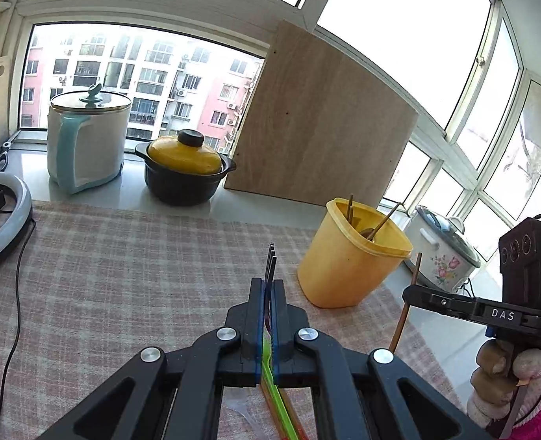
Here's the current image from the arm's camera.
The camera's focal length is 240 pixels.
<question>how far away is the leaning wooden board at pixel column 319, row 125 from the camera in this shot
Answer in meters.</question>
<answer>0.557m.</answer>
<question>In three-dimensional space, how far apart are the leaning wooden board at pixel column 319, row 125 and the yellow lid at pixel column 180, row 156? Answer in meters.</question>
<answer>0.347m.</answer>
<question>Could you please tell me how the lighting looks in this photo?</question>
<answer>Bright daylight comes in through the windows, leaving the view outside partly washed out.</answer>
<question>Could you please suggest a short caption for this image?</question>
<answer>Robot arms at a windowside kitchen table</answer>
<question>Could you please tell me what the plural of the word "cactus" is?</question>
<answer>Cacti or cactuses</answer>
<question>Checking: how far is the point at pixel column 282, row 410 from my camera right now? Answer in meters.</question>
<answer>0.198m.</answer>
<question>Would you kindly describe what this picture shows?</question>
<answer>A black robotic gripper reaches over a cloth-covered surface by some windows, with cooking pots, a wooden board and a yellow container holding utensils nearby, while another robot arm is at the right.</answer>
